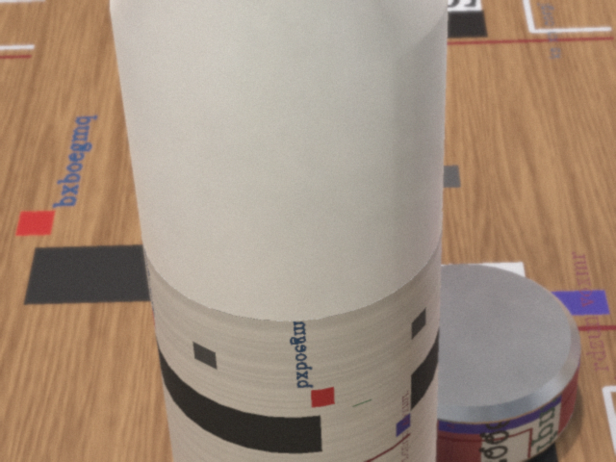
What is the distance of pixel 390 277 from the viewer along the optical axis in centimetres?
41.4

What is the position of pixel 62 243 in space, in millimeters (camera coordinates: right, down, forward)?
(-110, 6, 677)

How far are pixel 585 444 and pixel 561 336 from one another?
43 mm

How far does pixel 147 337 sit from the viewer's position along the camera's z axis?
2.066 ft

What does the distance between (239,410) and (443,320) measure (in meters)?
0.160

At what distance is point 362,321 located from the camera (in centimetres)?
41.8

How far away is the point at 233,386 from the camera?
1.421ft

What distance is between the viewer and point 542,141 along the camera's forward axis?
721 millimetres

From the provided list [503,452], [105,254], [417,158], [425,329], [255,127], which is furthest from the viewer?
[105,254]

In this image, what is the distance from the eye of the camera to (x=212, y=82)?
1.192ft

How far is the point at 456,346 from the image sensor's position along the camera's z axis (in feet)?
1.870

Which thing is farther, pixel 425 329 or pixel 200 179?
pixel 425 329

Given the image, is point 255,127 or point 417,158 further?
point 417,158

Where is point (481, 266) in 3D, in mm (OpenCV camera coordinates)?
(69, 14, 603)

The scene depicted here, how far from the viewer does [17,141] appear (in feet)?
2.413

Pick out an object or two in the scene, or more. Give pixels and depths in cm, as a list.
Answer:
- can (501,366): 56.1 cm

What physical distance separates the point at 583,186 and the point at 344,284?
12.33 inches

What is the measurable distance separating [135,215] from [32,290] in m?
0.063
